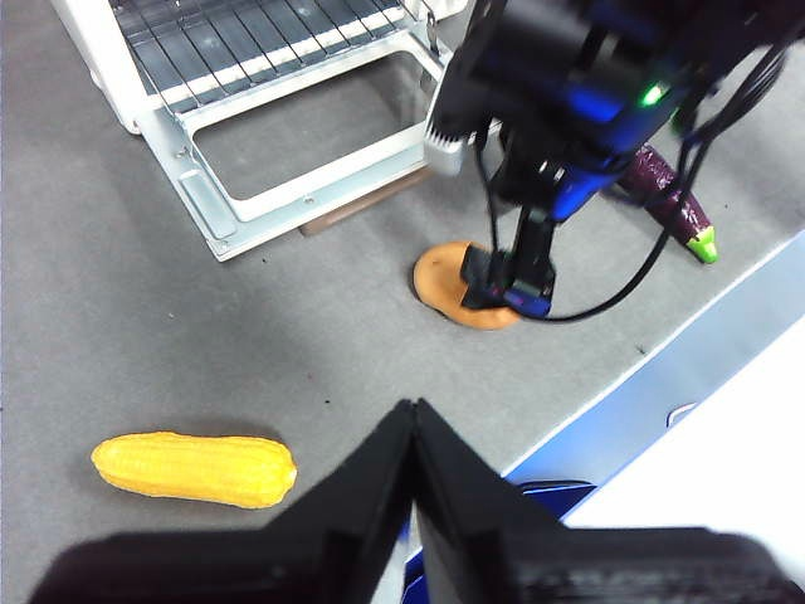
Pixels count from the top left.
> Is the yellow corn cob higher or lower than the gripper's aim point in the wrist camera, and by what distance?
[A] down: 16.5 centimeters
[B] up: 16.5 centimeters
A
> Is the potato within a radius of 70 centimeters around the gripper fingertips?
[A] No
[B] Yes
B
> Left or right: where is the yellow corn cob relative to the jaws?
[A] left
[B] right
A
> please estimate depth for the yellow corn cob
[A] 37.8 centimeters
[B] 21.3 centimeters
A
